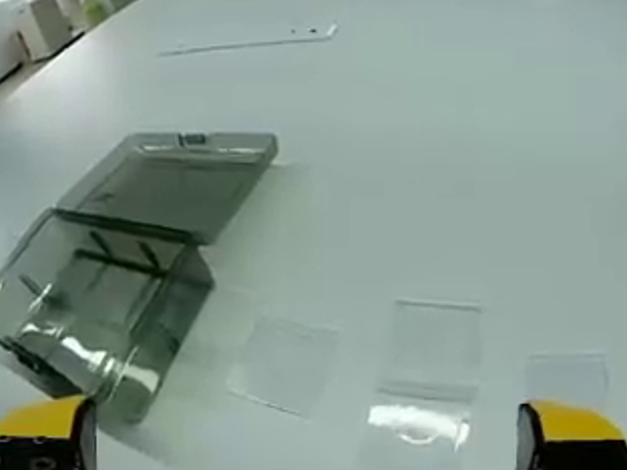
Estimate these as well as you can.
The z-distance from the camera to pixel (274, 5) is 68.0 centimeters.
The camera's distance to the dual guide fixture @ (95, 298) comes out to 28.8 centimeters.
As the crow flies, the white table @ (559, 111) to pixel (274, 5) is 54.8 centimeters.
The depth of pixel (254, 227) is 30.7 centimeters.
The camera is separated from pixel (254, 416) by 21.1 centimeters.
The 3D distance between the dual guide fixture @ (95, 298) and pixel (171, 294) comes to 10.2 centimeters.
